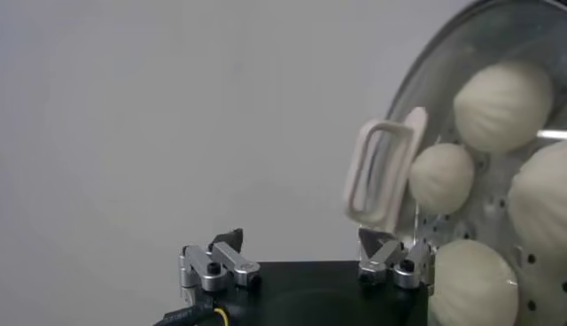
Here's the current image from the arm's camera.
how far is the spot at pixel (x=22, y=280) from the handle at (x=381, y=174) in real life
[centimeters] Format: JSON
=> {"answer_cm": 75}
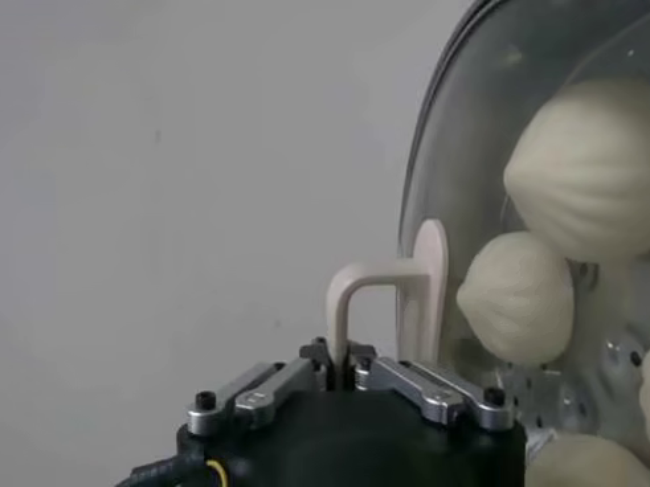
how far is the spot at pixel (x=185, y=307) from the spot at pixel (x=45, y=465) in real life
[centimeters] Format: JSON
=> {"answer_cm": 29}
